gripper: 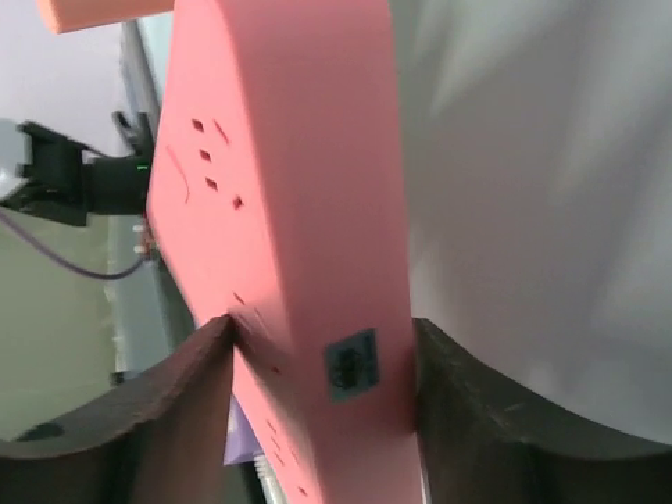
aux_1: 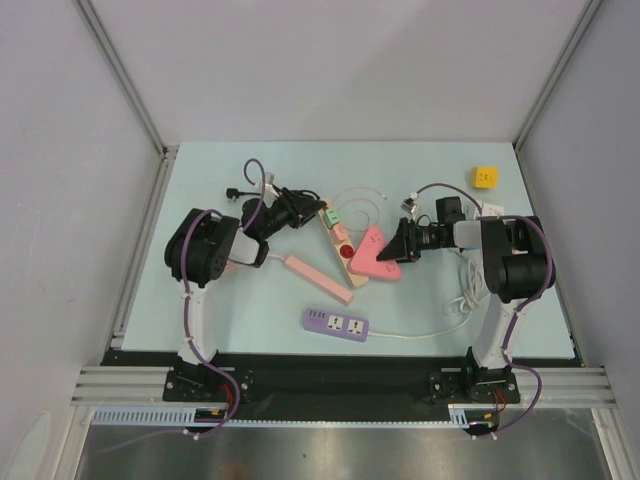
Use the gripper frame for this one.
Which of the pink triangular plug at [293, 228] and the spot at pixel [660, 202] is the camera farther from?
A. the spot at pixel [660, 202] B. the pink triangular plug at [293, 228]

A. the spot at pixel [660, 202]

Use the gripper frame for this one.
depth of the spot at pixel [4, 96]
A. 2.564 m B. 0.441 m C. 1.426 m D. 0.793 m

D. 0.793 m

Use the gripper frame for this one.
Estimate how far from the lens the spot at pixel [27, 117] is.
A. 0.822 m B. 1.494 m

A. 0.822 m

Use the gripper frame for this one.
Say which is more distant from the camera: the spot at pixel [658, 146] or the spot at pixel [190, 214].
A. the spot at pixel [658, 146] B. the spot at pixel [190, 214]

B. the spot at pixel [190, 214]

